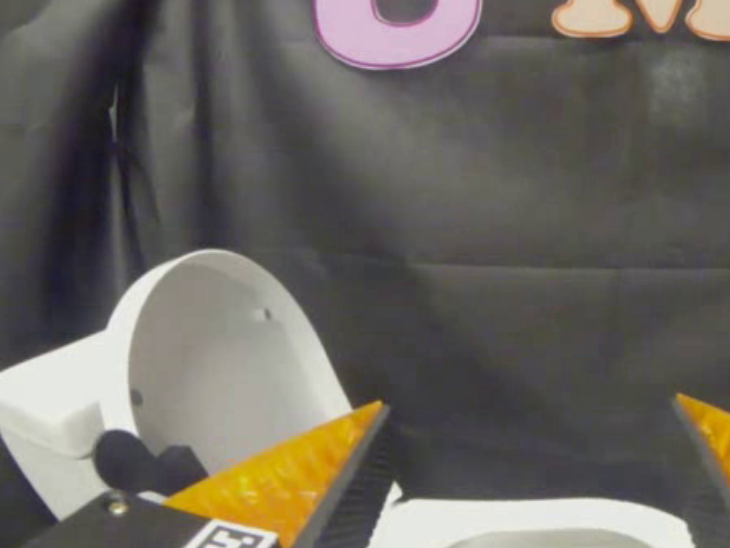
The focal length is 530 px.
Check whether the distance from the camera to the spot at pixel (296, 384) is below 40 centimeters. No.
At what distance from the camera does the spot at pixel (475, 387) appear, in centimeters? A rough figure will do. That's 81 centimeters.
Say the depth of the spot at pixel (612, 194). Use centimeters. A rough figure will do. Its depth is about 68 centimeters.
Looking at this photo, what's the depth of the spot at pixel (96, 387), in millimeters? About 325 millimeters.
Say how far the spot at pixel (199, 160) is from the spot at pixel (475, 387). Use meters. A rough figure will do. That's roughly 0.59 meters.
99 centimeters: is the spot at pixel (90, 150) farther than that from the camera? No.
